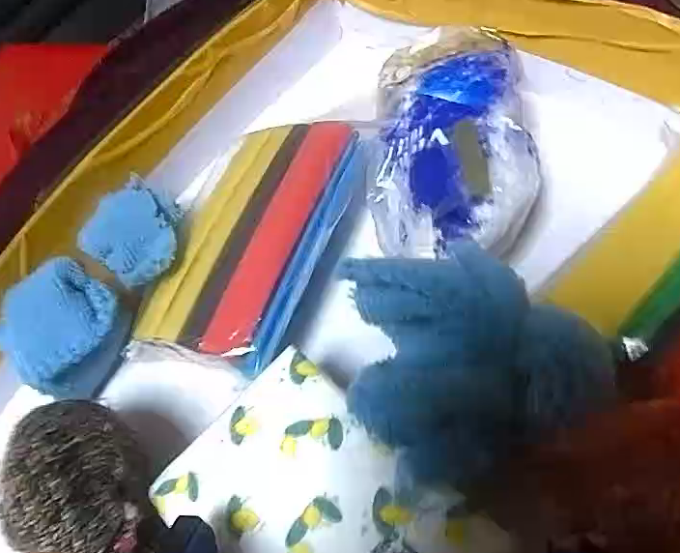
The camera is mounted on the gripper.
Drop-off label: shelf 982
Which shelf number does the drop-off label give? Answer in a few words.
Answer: Shelf 982
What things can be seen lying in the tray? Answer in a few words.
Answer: Striped pack, blue-and-clear plastic package, fuzzy blue items, printed white pack, brown fuzzy item
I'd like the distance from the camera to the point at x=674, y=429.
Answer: 0.089m from the camera.
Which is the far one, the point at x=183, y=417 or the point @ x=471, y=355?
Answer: I'd go with the point at x=183, y=417.
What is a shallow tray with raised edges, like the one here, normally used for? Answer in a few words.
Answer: Holding items together
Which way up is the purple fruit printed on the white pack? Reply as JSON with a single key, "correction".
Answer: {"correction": "The fruit printed on the white pack is yellow, not purple."}
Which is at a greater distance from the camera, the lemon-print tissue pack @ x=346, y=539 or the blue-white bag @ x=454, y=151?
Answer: It's the blue-white bag.
